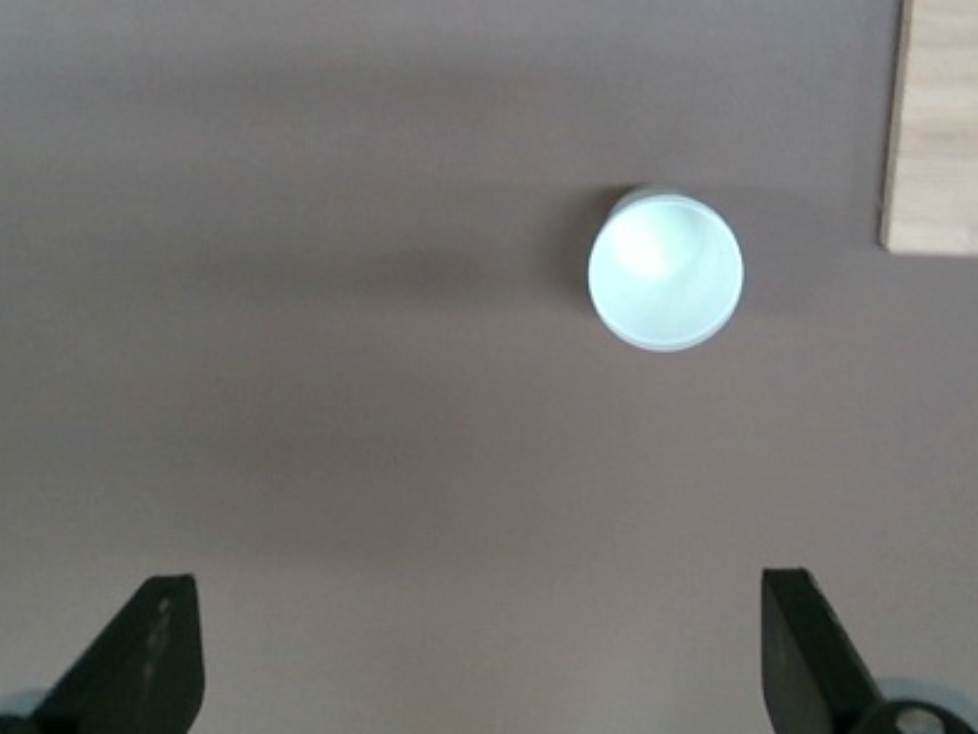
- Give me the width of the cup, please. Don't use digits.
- Eight centimetres
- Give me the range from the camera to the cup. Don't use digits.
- Fifty-one centimetres
